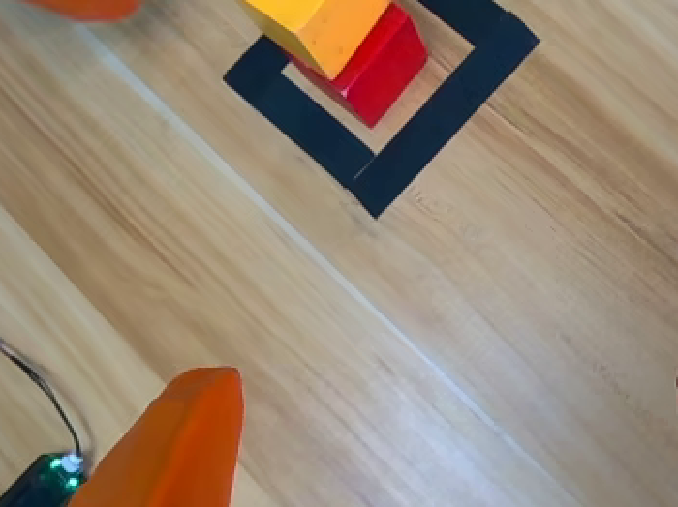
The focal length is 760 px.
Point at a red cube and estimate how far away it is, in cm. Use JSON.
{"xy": [390, 57], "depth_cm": 30.2}
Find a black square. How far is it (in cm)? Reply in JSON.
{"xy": [374, 177], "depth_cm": 33.0}
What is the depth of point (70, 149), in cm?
36.2
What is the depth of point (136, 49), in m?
0.359
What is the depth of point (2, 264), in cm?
36.5
